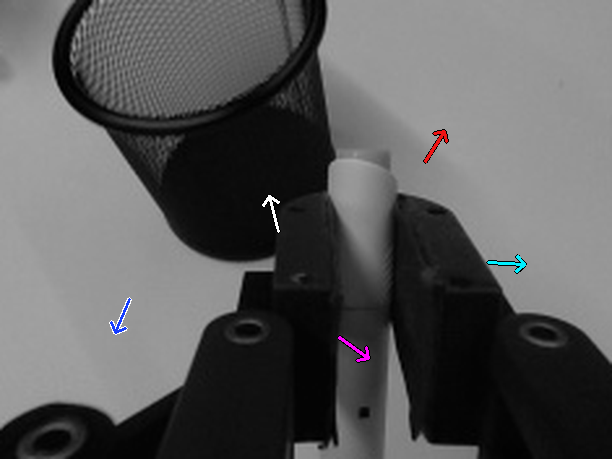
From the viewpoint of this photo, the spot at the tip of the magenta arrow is 9.6 centimetres away.
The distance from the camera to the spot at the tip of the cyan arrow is 23.1 centimetres.
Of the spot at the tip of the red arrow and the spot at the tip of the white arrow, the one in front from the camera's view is the spot at the tip of the white arrow.
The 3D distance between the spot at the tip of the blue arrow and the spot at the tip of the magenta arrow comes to 17.0 centimetres.
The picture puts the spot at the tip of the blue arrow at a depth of 23.8 centimetres.
